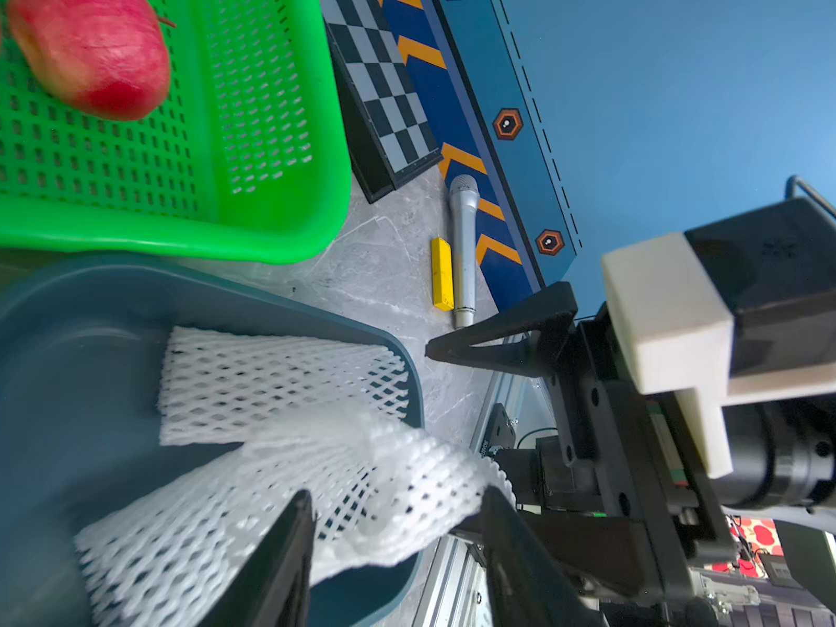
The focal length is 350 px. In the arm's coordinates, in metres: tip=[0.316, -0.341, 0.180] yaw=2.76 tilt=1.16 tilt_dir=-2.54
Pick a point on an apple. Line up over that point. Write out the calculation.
Apple: pixel (92, 44)
Spot straight below the gripper: (199, 491)
Gap right in the image ≈ -0.089 m
Gap up in the image ≈ 0.172 m
Image right, in the arm's axes = (cos(yaw), sin(yaw)) = (cos(2.76), sin(2.76)) = (-0.928, 0.372)
Image up, in the arm's axes = (-sin(yaw), cos(yaw)) = (-0.372, -0.928)
Move = gap right × image right + gap up × image up = -0.089 × (-0.928, 0.372) + 0.172 × (-0.372, -0.928) = (0.019, -0.193) m
Target = tip + move = (0.316, -0.341) + (0.019, -0.193) = (0.335, -0.534) m
Length of the move = √(0.019² + (-0.193)²) = 0.194 m
Lined up before the move (within 0.02 m)? 0.194 ≥ 0.02, so no
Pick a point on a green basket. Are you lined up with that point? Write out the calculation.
Green basket: pixel (221, 179)
Spot straight below the gripper: (199, 491)
Gap right in the image ≈ -0.010 m, after correcting for the viewing angle (in raw pixels, the point is right of the landing spot)
Gap up in the image ≈ 0.180 m
Image right, in the arm's axes = (cos(yaw), sin(yaw)) = (cos(2.76), sin(2.76)) = (-0.928, 0.372)
Image up, in the arm's axes = (-sin(yaw), cos(yaw)) = (-0.372, -0.928)
Move = gap right × image right + gap up × image up = -0.010 × (-0.928, 0.372) + 0.180 × (-0.372, -0.928) = (-0.058, -0.171) m
Target = tip + move = (0.316, -0.341) + (-0.058, -0.171) = (0.258, -0.512) m
Length of the move = √((-0.058)² + (-0.171)²) = 0.181 m
Lined up (within 0.02 m)? 0.181 ≥ 0.02, so no
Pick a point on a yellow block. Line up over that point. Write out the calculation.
Yellow block: pixel (440, 249)
Spot straight below the gripper: (199, 491)
Gap right in the image ≈ 0.273 m
Gap up in the image ≈ 0.264 m
Image right, in the arm's axes = (cos(yaw), sin(yaw)) = (cos(2.76), sin(2.76)) = (-0.928, 0.372)
Image up, in the arm's axes = (-sin(yaw), cos(yaw)) = (-0.372, -0.928)
Move = gap right × image right + gap up × image up = 0.273 × (-0.928, 0.372) + 0.264 × (-0.372, -0.928) = (-0.352, -0.143) m
Target = tip + move = (0.316, -0.341) + (-0.352, -0.143) = (-0.036, -0.484) m
Length of the move = √((-0.352)² + (-0.143)²) = 0.380 m
Lined up before the move (within 0.02 m)? 0.380 ≥ 0.02, so no
